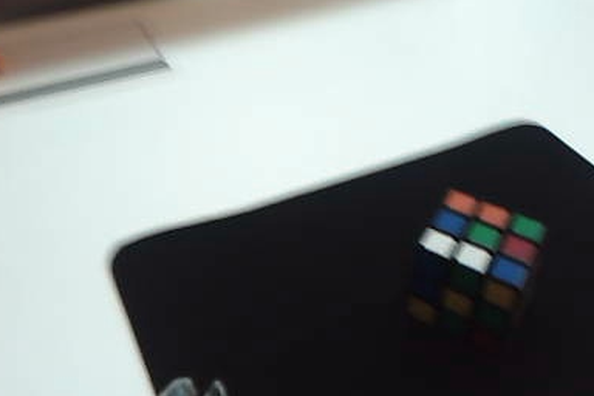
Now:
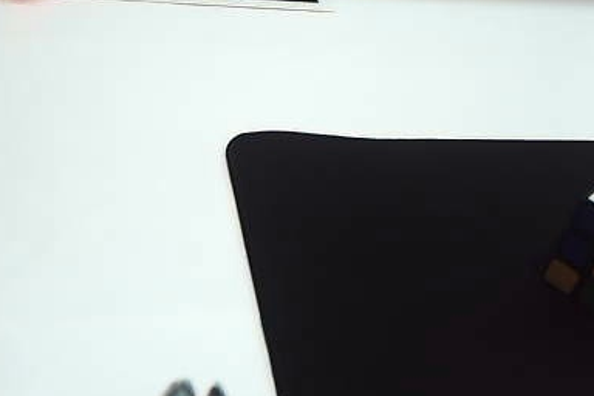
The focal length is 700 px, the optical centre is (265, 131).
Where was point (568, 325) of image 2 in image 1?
[434, 354]
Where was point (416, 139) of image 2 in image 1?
[280, 197]
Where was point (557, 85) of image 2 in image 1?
[398, 95]
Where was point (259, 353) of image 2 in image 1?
out of view
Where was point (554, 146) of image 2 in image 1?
[402, 165]
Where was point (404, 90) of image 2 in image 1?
[262, 143]
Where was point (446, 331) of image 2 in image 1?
out of view
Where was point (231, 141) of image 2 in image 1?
[108, 254]
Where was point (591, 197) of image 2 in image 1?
[422, 241]
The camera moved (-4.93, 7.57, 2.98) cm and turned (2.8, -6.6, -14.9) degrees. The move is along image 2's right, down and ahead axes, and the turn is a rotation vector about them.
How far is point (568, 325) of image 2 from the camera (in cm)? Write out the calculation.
In image 1: (434, 354)
Lens distortion: small
With the camera's turn undone = (434, 354) rotated by (-2.8, 6.6, 14.9) degrees = (453, 448)
Shift in y = 448 - 325 = 123 px
Pixels from centre = 448 - 131 = 317 px
Depth = (focal length · move down - pixels from centre · move ahead) / shift = (700 · 7.57 - 317 · 2.98) / 123 = (5299 - 944.66) / 123 = 4354.34 / 123 = 35.4 cm
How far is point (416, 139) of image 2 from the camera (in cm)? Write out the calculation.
In image 1: (280, 197)
Lens distortion: small
With the camera's turn undone = (280, 197) rotated by (-2.8, 6.6, 14.9) degrees = (338, 244)
Shift in y = 244 - 139 = 105 px
Pixels from centre = 244 - 131 = 113 px
Depth = (focal length · move down - pixels from centre · move ahead) / shift = (700 · 7.57 - 113 · 2.98) / 105 = (5299 - 336.74) / 105 = 4962.26 / 105 = 47.3 cm
